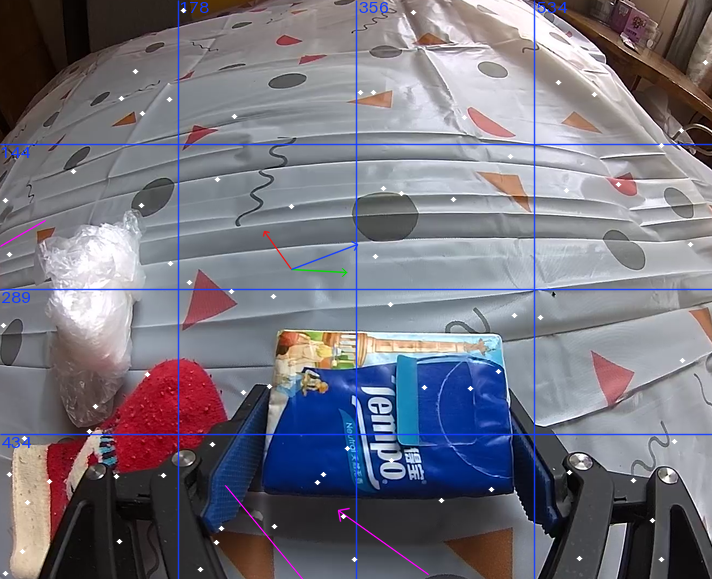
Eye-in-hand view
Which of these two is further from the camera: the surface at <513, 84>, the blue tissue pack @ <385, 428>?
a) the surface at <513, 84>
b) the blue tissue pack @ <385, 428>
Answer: a
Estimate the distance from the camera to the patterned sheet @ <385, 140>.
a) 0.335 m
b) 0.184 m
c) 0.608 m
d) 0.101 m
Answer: b
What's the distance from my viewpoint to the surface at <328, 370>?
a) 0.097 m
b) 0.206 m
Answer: a
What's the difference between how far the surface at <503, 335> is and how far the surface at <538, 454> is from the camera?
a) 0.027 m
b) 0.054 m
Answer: b
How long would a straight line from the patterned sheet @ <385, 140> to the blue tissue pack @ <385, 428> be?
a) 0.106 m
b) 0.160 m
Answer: b
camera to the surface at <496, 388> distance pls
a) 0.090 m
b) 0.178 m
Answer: a
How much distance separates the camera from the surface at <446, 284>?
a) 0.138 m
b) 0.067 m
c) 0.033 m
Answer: a
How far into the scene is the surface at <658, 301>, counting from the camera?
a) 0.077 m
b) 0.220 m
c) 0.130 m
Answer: c
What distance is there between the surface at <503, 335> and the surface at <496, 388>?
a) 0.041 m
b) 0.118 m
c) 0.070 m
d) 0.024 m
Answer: a
